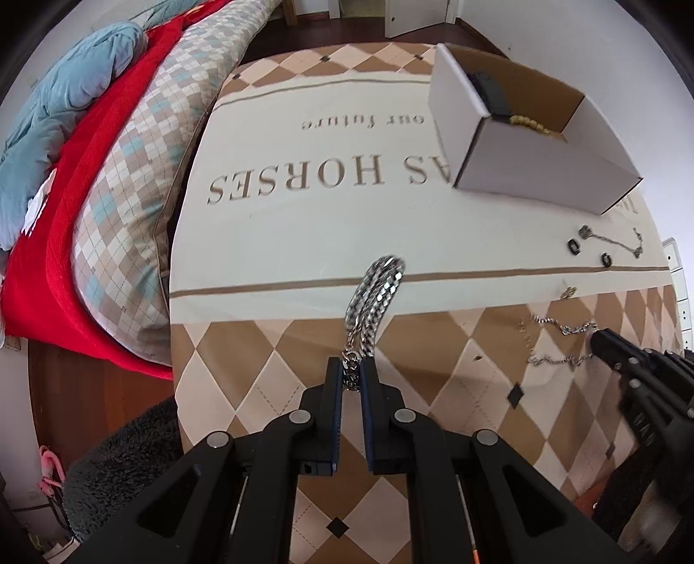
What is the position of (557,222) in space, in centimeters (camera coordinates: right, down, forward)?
(17.5, -6.0, 16.7)

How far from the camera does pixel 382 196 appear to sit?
7.01 inches

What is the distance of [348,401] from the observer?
0.146 meters

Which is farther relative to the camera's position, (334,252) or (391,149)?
(391,149)

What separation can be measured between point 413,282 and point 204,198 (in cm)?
17.8

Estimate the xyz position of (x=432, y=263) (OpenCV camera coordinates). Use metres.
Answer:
(0.053, -0.020, 0.164)

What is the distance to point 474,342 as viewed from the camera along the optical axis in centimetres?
15.0

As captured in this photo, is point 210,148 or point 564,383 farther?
point 210,148

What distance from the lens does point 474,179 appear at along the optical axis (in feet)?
0.537

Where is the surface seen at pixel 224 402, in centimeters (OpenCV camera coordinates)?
(-8.0, 7.0, 14.8)

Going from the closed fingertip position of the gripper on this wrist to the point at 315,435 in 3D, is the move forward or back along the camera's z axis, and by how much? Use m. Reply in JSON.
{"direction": "back", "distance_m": 0.056}

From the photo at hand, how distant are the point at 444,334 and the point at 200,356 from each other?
0.520 ft

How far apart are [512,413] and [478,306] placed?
7.6 cm

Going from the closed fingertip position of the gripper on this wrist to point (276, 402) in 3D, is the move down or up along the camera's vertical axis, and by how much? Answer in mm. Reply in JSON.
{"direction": "down", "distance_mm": 30}

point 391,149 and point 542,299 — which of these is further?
point 391,149

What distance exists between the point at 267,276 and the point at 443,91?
0.650 feet

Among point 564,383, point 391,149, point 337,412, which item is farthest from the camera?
point 391,149

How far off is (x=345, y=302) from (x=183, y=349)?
120mm

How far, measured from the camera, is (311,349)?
0.506 feet

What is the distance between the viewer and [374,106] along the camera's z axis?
0.205 metres

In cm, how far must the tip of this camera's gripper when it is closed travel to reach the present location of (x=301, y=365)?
3.6

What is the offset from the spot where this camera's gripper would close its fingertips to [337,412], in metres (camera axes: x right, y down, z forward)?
(-0.004, 0.006, -0.046)

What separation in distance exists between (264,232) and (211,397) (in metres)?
0.118

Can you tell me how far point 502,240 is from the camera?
0.542ft

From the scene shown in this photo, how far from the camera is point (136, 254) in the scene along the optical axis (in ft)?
0.666

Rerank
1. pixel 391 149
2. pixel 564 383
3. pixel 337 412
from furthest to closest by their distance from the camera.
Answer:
1. pixel 391 149
2. pixel 564 383
3. pixel 337 412

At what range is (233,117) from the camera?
0.215 metres
